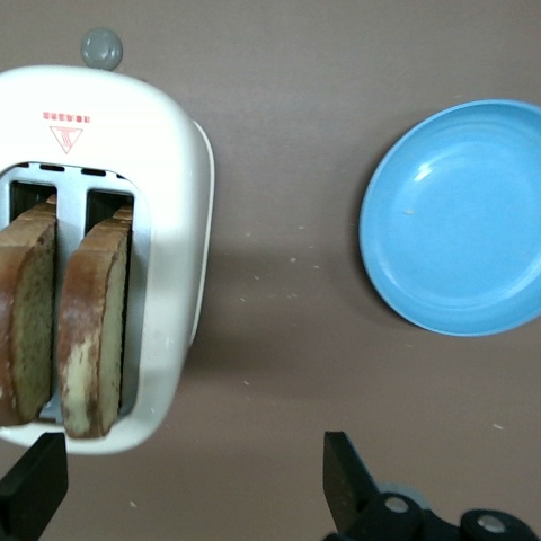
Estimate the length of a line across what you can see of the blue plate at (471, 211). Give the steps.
True size ≈ 19.9 cm
Edges: (469, 103), (469, 335)
Apparent size = 335 - 103 = 232 px
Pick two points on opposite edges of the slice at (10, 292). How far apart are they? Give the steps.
True size ≈ 9.9 cm
Edges: (7, 425), (13, 221)
Apparent size = √((13 - 7)² + (425 - 221)²) = 204 px
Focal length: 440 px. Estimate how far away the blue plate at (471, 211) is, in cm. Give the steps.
Depth = focal length · true size / apparent size = 440 · 19.9 / 232 = 37.7 cm
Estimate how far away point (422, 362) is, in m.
0.420
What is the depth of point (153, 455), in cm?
44.5
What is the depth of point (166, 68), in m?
0.365
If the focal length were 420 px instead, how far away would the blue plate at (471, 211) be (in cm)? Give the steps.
Depth = focal length · true size / apparent size = 420 · 19.9 / 232 = 36.0 cm
